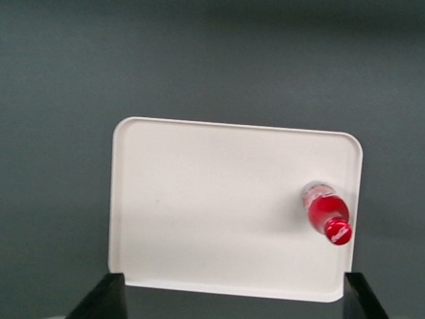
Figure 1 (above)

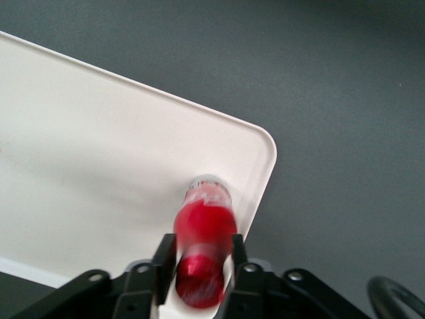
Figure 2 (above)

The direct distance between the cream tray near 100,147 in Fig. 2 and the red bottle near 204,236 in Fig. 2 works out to 202 mm.
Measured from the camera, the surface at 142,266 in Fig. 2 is 114 mm away.
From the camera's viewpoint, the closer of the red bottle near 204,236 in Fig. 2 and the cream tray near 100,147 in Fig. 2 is the red bottle.
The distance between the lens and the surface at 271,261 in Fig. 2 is 316 mm.
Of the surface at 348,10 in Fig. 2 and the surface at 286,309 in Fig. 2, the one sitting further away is the surface at 348,10 in Fig. 2.
